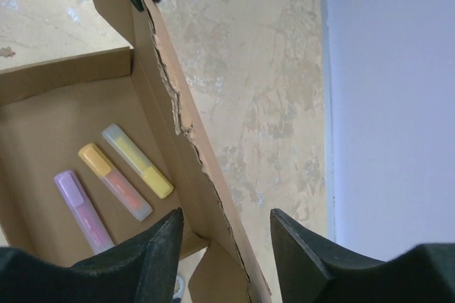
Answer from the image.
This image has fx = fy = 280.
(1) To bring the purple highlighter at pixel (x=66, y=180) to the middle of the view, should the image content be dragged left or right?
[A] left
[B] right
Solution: [B] right
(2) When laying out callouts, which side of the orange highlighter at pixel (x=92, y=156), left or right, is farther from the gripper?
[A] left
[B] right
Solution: [A] left
